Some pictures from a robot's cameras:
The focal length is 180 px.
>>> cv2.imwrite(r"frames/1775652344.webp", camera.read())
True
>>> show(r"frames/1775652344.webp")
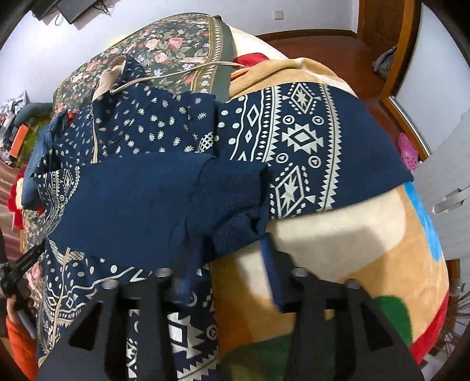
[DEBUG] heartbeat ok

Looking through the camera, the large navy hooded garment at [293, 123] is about 16 centimetres away.
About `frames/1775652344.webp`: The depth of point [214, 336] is 10 centimetres.
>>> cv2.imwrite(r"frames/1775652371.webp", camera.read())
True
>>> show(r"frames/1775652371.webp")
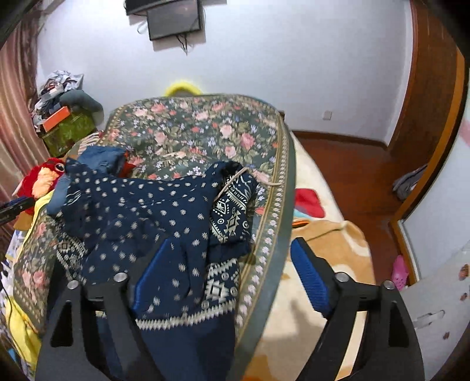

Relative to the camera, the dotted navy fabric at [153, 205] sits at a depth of 31 centimetres.
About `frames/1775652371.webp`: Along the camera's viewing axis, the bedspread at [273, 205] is 37 centimetres out.
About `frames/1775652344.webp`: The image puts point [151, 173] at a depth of 16 centimetres.
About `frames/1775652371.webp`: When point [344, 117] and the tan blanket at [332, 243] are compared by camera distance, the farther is point [344, 117].
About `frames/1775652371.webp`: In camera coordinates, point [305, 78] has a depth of 113 centimetres.
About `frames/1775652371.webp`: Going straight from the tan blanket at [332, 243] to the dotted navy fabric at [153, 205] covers 34 centimetres.
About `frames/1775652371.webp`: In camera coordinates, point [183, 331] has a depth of 18 centimetres.
